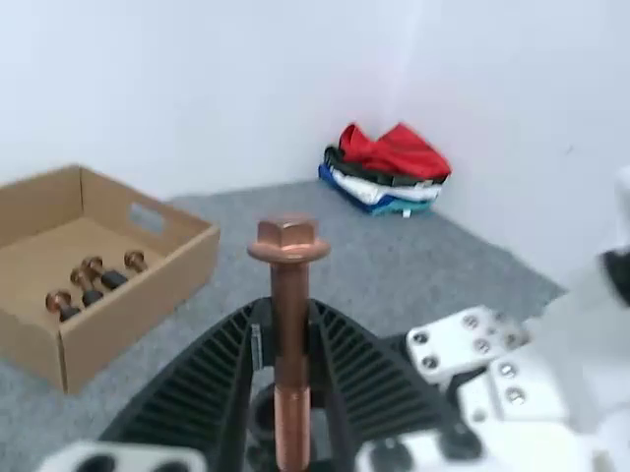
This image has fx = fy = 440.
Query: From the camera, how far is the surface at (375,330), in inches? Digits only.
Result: 18.7
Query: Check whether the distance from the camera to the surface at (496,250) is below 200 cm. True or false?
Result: True.
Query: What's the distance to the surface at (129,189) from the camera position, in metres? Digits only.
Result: 0.479
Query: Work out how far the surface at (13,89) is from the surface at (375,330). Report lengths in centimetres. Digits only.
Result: 43.8
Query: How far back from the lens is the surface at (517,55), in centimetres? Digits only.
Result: 65.1
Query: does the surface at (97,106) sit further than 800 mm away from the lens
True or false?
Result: False.
